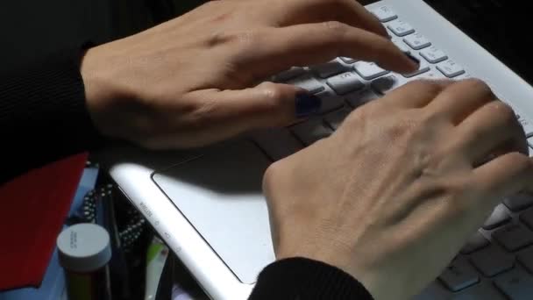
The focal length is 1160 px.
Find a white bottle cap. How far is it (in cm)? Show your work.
Location: (84, 247)
Opposite edges: (59, 251), (110, 244)
Size in the image = sqrt((110 - 59)^2 + (251 - 244)^2) = 51 px
Real size ≈ 3.5 cm
Distance from the camera = focal length * real size / size in the image = 1160 * 3.5 / 51 = 79.6 cm
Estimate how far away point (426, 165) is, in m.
0.620
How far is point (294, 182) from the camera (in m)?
0.626
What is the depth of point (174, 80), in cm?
69.3
